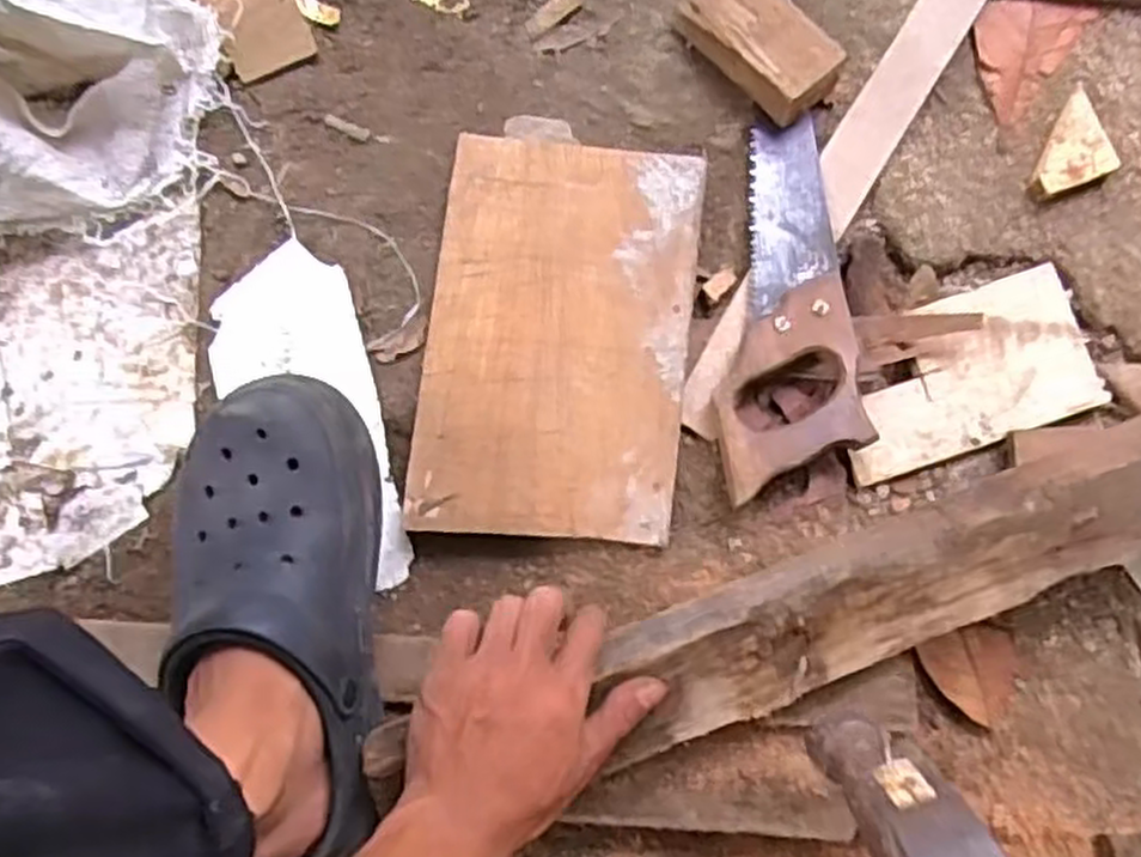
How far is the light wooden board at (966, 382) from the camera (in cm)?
62.8
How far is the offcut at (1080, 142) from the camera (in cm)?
64.0
